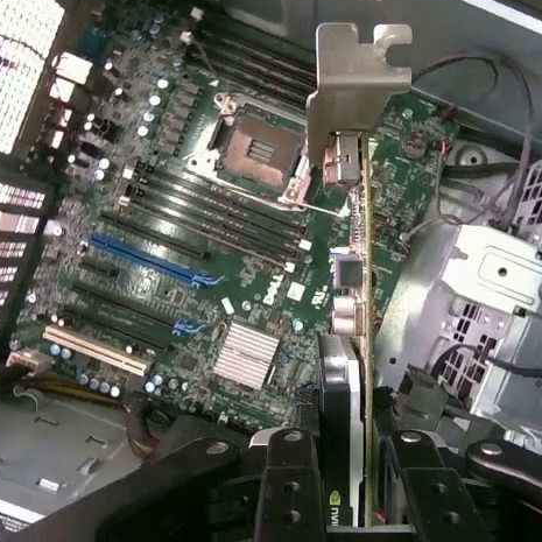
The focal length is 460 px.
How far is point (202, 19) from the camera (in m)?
0.359
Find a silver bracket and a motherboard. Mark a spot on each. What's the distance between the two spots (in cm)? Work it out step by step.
Silver bracket: at (495, 268), depth: about 29.8 cm
Motherboard: at (195, 268), depth: about 37.2 cm
Gap in the image plane: about 21.5 cm
Depth gap = 37.2 - 29.8 = 7.4 cm
Total distance = sqrt(gap in the image plane^2 + depth gap^2) = sqrt(21.5^2 + 7.4^2) = 22.7 cm
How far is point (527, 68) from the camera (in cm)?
28.2
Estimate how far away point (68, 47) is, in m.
0.345
